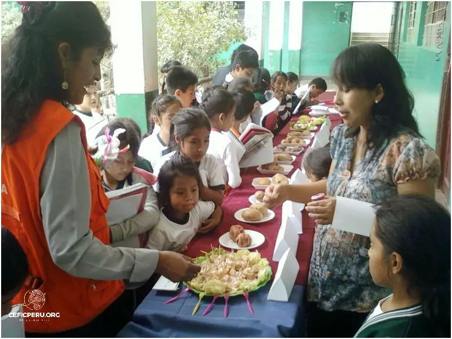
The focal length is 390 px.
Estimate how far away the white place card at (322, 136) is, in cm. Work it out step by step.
Edges: (324, 123), (320, 146)
Real span ≈ 21.1 cm
Apparent span = √((324 - 320)² + (146 - 123)²) = 23 px
Depth = focal length × real span / apparent span = 390 × 21.1 / 23 = 357.8 cm
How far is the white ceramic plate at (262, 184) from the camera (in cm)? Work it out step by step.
Edges: (251, 183), (271, 183)
Real span ≈ 10.9 cm
Apparent span = 271 - 251 = 20 px
Depth = focal length × real span / apparent span = 390 × 10.9 / 20 = 212.6 cm
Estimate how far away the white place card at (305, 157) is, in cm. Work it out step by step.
Edges: (312, 147), (302, 172)
Real span ≈ 18.8 cm
Apparent span = √((312 - 302)² + (172 - 147)²) = 27 px
Depth = focal length × real span / apparent span = 390 × 18.8 / 27 = 271.6 cm
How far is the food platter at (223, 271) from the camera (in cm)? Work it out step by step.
Edges: (195, 261), (271, 267)
Real span ≈ 24.8 cm
Apparent span = √((271 - 195)² + (267 - 261)²) = 76 px
Depth = focal length × real span / apparent span = 390 × 24.8 / 76 = 127.3 cm
